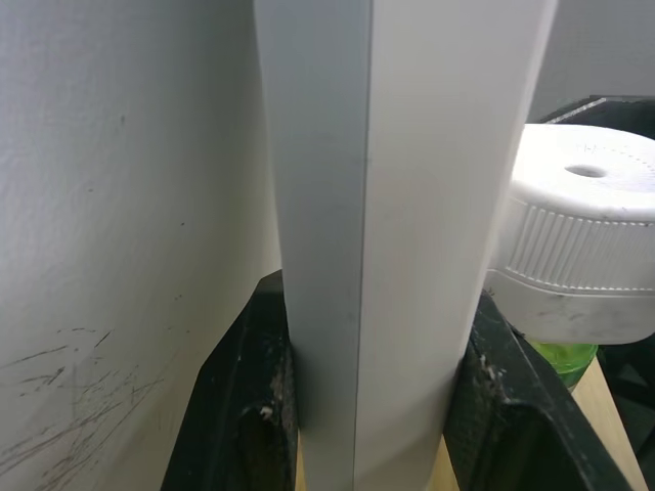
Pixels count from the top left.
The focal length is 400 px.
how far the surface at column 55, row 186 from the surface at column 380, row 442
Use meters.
approx 0.071 metres
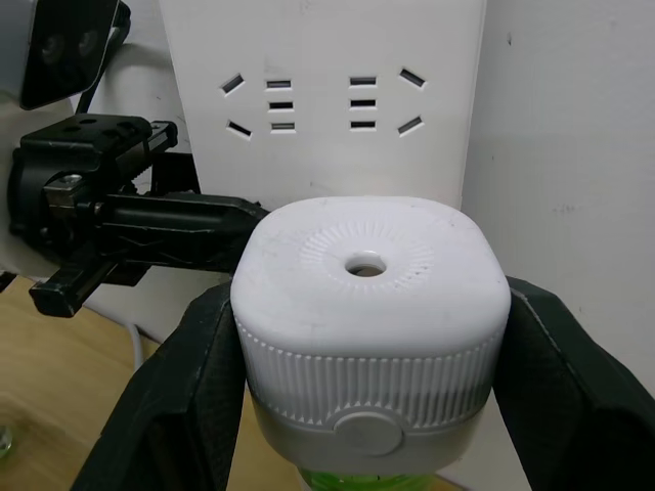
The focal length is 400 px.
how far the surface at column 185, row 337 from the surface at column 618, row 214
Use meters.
approx 0.164 metres
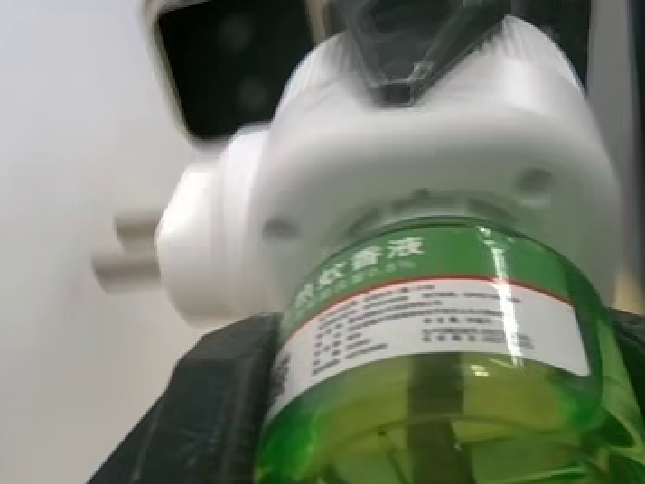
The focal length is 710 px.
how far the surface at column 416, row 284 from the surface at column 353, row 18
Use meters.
approx 0.049 metres
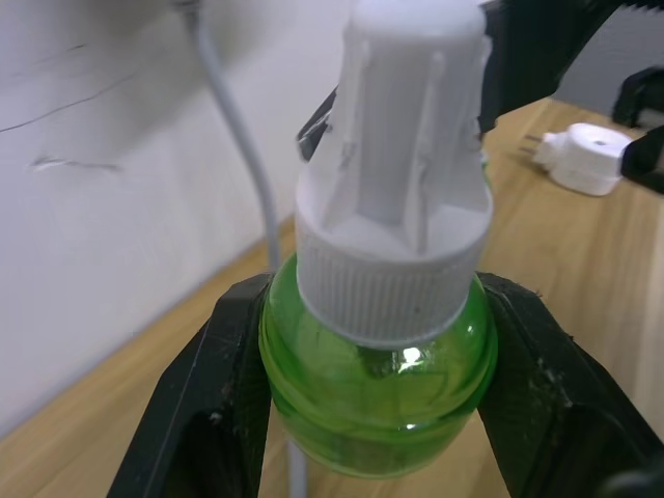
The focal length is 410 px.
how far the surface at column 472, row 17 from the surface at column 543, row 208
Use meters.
approx 0.319 metres
